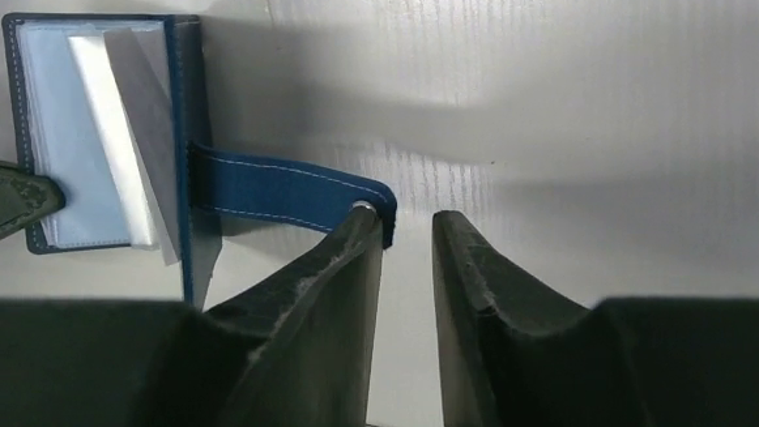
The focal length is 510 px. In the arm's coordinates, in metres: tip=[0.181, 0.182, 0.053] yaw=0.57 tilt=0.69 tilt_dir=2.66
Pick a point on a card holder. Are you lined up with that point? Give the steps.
Card holder: at (109, 88)
Spot straight below the gripper: (464, 173)
Error right in the image ≈ -0.124 m
Error up in the image ≈ 0.033 m
Image right, in the arm's axes = (cos(yaw), sin(yaw)) = (cos(0.57), sin(0.57)) = (0.842, 0.540)
Image up, in the arm's axes = (-sin(yaw), cos(yaw)) = (-0.540, 0.842)
Move = error right × image right + error up × image up = -0.124 × (0.842, 0.540) + 0.033 × (-0.540, 0.842) = (-0.122, -0.039) m
Goal = tip + move = (0.181, 0.182) + (-0.122, -0.039) = (0.059, 0.143) m
Length of the move = √((-0.122)² + (-0.039)²) = 0.128 m
Lined up (within 0.02 m)? 0.128 ≥ 0.02, so no
